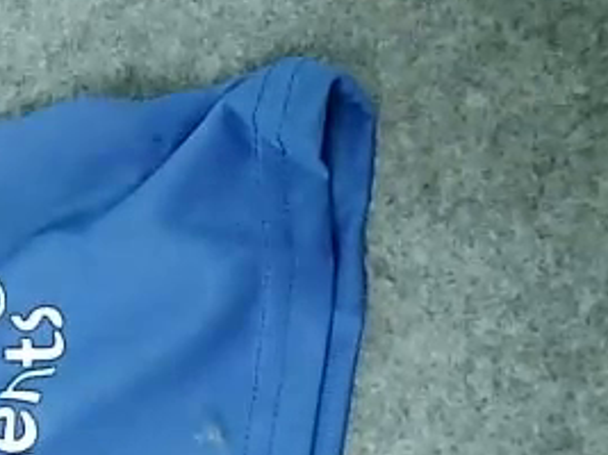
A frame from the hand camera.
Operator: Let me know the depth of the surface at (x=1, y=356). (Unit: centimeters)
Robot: 26.6
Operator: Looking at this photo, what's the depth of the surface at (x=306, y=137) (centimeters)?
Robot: 25.2
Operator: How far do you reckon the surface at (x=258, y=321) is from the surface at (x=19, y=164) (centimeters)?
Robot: 7.4
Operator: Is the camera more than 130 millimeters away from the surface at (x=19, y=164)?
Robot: yes
